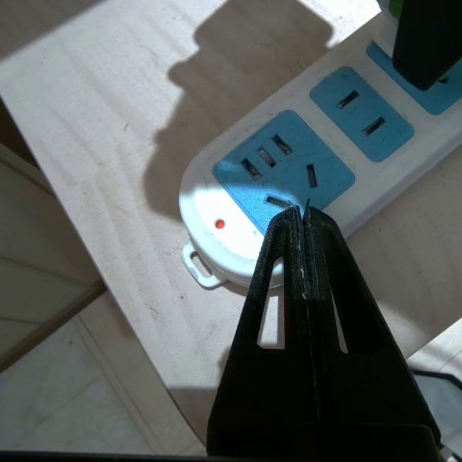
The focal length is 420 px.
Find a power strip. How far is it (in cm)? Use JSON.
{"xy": [398, 161], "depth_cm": 14.1}
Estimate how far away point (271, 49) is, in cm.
18.5
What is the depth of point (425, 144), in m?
0.14
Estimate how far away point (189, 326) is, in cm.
15.8
